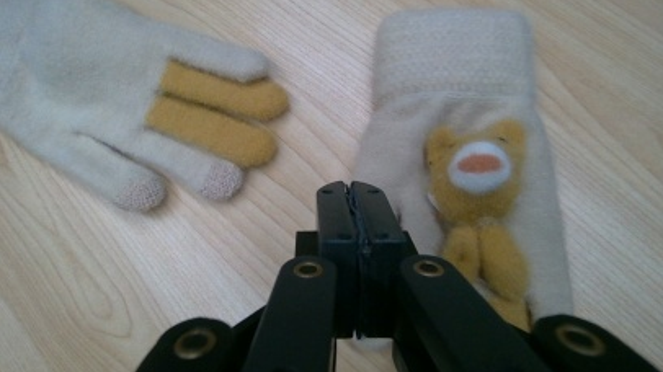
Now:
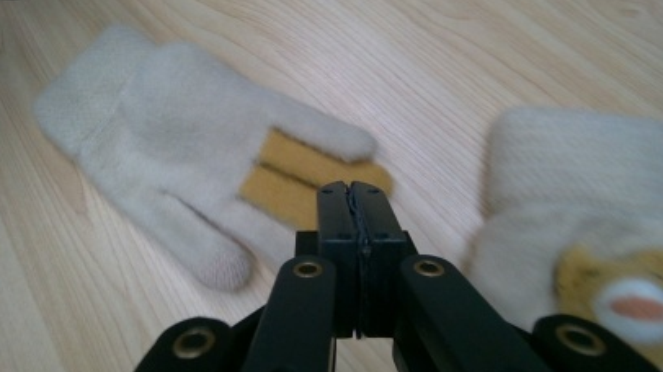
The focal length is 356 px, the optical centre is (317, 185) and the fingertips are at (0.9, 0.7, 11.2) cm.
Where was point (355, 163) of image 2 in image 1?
[250, 83]
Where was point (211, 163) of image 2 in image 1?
[117, 99]
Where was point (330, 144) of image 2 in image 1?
[226, 67]
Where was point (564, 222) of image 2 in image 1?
[430, 107]
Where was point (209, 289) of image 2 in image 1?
[128, 212]
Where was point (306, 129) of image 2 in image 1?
[202, 56]
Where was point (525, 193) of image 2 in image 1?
[398, 87]
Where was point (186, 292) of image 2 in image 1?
[110, 221]
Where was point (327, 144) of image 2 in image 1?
[223, 68]
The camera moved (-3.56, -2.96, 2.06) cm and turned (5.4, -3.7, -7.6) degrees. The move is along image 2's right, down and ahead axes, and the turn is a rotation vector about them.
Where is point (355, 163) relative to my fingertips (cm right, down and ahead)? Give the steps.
Same point in image 1: (250, 83)
Lens distortion: small
Without the rotation = (250, 83) rotated by (-5.4, 3.7, 7.6) degrees = (286, 113)
Shift in x = 286 − 355 = -69 px
Pixels from centre = 286 − 317 = -31 px
Depth = (focal length × move right − pixels from centre × move ahead) ÷ shift = (356 × (-3.56) − (-31) × 2.06) ÷ (-69) = (-1267.36 − (-63.86)) ÷ (-69) = -1203.5 ÷ (-69) = 17.4 cm
Right of the camera = (x − centre x) × depth ÷ focal length = (355 − 317) × 17.4 ÷ 356 = 1.9 cm
Down from the camera = (y − centre y) × depth ÷ focal length = (163 − 185) × 17.4 ÷ 356 = -1.1 cm
From the fingertips = (right, down, depth) − fingertips = (1.9, -1.1, 17.4) − (0.9, 0.7, 11.2) = (1.0, -1.8, 6.2) cm
If I closed now, would that point be between the fingertips? no
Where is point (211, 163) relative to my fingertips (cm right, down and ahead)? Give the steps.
Same point in image 1: (117, 99)
Lens distortion: small
Without the rotation = (117, 99) rotated by (-5.4, 3.7, 7.6) degrees = (160, 113)
Shift in x = 160 − 211 = -51 px
Pixels from centre = 160 − 317 = -157 px
Depth = (focal length × move right − pixels from centre × move ahead) ÷ shift = (356 × (-3.56) − (-157) × 2.06) ÷ (-51) = (-1267.36 − (-323.42)) ÷ (-51) = -943.94 ÷ (-51) = 18.5 cm
Right of the camera = (x − centre x) × depth ÷ focal length = (211 − 317) × 18.5 ÷ 356 = -5.5 cm
Down from the camera = (y − centre y) × depth ÷ focal length = (163 − 185) × 18.5 ÷ 356 = -1.1 cm
From the fingertips = (right, down, depth) − fingertips = (-5.5, -1.1, 18.5) − (0.9, 0.7, 11.2) = (-6.4, -1.8, 7.3) cm
If I closed now, would that point be between the fingertips? no
